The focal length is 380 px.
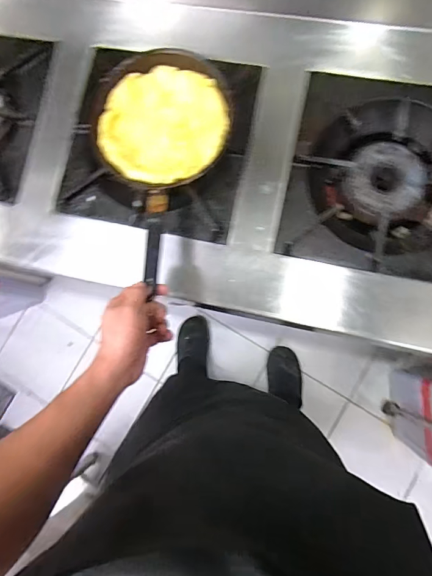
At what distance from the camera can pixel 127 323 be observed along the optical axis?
1.407 feet

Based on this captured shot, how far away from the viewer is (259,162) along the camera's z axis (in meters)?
0.589

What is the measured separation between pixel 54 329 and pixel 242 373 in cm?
78.6

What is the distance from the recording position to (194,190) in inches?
23.30

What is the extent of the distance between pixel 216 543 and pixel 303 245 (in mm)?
428

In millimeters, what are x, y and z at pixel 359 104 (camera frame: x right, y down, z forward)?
(227, -291, 596)

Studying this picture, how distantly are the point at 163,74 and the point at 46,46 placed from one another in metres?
0.244

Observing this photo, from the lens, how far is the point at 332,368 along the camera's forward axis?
4.342ft

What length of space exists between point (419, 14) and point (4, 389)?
180.4cm

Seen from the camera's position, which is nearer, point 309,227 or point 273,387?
point 309,227

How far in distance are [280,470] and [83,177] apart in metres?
0.516

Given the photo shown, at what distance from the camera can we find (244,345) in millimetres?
1352

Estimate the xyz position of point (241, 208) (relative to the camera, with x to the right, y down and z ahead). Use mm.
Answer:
(39, -123, 584)

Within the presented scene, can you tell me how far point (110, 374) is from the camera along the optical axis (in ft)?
1.330

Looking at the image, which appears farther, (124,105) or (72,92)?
(72,92)

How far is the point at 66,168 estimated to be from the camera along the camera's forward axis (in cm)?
62.6

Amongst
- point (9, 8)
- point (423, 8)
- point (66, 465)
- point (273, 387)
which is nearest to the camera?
point (66, 465)

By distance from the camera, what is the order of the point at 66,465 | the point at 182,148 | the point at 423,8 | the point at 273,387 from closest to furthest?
the point at 66,465
the point at 182,148
the point at 423,8
the point at 273,387

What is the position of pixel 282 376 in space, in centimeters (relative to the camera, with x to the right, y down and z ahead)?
(23.3, 31.3, 133.0)

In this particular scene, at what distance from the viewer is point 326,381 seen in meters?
1.322

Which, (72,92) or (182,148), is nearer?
(182,148)

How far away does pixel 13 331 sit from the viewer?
148.2 centimetres

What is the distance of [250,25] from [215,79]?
0.201 meters
